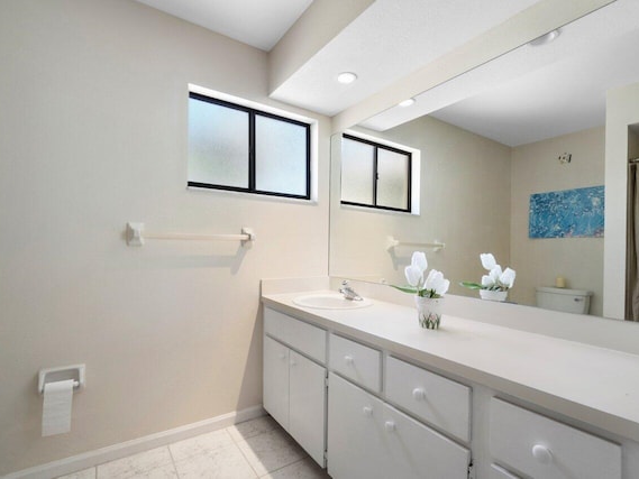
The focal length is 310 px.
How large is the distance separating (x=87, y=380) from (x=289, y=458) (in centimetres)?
112

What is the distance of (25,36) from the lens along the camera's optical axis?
4.81 feet

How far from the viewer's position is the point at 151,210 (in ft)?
5.73

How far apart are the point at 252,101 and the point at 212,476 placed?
2.15 m

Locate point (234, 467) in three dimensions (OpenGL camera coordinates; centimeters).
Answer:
(-44, -117, -162)

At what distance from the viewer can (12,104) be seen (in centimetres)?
144

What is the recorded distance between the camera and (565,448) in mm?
715

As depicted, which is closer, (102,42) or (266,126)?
(102,42)

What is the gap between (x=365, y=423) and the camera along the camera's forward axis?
1.24 m

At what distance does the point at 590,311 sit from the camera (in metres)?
1.13

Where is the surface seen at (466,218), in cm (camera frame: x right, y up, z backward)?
(72, 10, -153)

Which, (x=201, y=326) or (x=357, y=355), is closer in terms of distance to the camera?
(x=357, y=355)

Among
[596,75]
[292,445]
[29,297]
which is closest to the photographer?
[596,75]

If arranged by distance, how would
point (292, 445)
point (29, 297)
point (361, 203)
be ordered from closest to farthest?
point (29, 297) → point (292, 445) → point (361, 203)

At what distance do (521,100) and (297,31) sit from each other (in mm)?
1260

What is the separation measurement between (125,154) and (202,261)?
0.71 m

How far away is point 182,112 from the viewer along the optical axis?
1.84 m

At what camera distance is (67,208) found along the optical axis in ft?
5.09

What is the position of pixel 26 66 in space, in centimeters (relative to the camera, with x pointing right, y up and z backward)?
(-136, 81, -147)

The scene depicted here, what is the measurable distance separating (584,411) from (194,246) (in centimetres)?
180

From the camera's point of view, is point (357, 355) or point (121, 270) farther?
point (121, 270)

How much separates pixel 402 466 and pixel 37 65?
2313 mm

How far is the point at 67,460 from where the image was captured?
1.56 metres
